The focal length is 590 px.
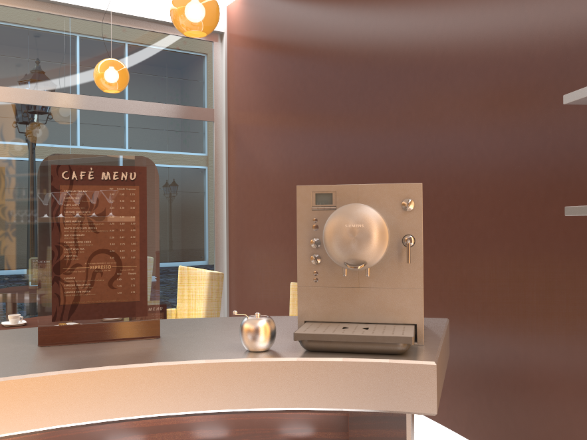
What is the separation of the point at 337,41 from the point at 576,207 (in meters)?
3.08

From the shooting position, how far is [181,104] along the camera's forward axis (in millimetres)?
6407

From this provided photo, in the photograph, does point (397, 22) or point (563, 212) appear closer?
point (563, 212)

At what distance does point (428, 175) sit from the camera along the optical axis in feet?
12.3

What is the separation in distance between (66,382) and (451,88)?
3022mm

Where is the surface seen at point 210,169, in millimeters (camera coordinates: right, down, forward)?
(-930, -569, 6586)

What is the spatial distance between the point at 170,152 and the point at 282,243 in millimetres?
1699

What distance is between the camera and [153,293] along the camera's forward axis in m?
1.35

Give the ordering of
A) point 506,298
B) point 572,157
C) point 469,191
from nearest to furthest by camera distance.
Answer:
point 572,157 → point 506,298 → point 469,191

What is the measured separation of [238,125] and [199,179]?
0.73 metres

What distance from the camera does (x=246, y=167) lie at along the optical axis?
6226 millimetres

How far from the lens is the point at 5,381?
3.29 ft

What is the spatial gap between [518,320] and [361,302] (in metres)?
2.00

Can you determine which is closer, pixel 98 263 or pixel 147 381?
pixel 147 381

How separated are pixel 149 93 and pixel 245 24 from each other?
4.11ft

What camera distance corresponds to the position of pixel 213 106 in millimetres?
6607

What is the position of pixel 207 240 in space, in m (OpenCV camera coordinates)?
(-0.96, 0.23, 6.56)

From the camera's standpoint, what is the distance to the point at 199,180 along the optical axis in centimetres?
651

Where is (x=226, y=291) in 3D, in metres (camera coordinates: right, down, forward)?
(-0.75, 0.80, 6.59)

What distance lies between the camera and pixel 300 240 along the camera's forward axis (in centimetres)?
129

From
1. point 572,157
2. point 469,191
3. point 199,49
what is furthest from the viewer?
point 199,49

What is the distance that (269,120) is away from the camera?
229 inches

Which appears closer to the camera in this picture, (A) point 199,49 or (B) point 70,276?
(B) point 70,276
